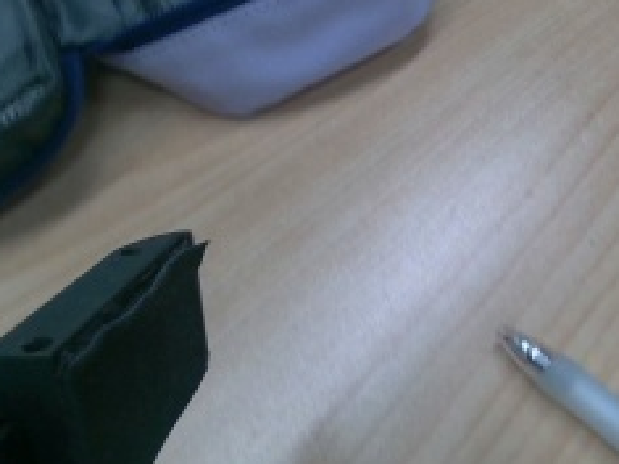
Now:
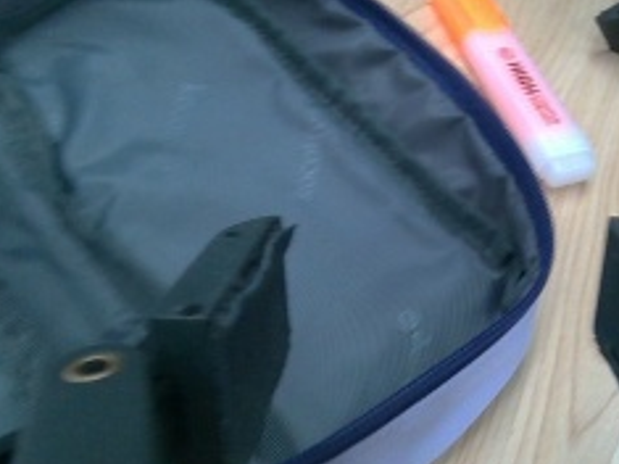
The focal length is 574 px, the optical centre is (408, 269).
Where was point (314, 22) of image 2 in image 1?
out of view
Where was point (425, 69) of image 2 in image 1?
out of view
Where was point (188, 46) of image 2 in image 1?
out of view
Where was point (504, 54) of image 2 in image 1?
out of view
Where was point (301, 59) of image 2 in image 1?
out of view
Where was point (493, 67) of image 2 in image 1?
out of view
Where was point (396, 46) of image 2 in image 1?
out of view
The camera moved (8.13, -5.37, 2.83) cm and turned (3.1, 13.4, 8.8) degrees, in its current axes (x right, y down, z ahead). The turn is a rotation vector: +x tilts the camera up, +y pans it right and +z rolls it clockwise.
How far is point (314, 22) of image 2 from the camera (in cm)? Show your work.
In image 1: out of view, so can't triangulate
Estimated depth ≈ 21.9 cm
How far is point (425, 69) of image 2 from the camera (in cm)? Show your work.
In image 1: out of view, so can't triangulate
Estimated depth ≈ 20.9 cm
